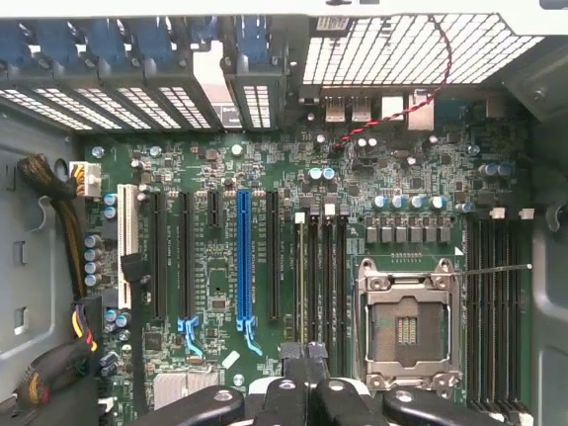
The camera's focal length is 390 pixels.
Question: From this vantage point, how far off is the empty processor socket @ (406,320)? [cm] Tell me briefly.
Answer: The depth is 27.8 cm.

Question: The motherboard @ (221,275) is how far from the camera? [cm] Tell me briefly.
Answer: I'd estimate 27.9 cm.

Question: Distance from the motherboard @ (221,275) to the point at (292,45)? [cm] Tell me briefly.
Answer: Best guess: 16.2 cm.

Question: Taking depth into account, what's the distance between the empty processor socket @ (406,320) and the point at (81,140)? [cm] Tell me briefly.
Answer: Straight line: 26.8 cm.

